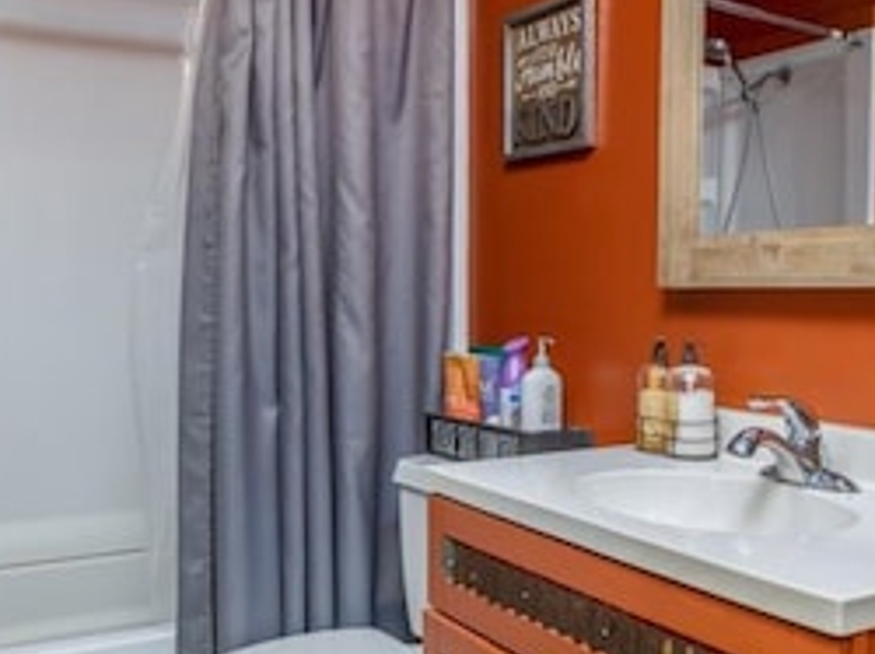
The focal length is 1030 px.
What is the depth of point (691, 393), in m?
1.61
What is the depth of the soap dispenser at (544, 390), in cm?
194.6
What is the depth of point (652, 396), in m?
1.67
